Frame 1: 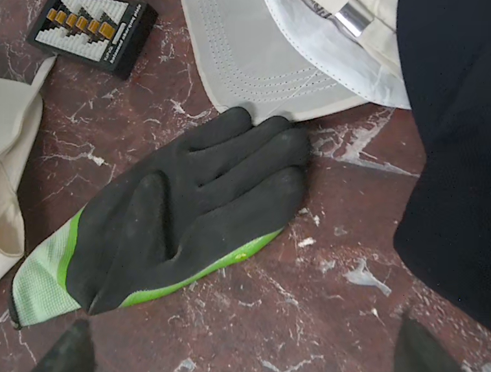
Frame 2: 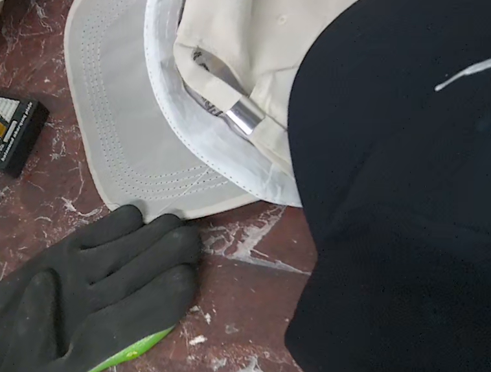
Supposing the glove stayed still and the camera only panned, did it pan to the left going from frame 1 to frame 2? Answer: no
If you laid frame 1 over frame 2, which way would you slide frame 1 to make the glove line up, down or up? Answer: down
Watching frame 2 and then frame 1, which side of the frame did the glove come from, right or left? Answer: left
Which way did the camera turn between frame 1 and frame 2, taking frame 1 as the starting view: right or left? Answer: right
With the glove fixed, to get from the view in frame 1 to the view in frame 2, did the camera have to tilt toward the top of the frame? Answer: yes
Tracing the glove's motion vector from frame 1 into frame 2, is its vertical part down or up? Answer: down
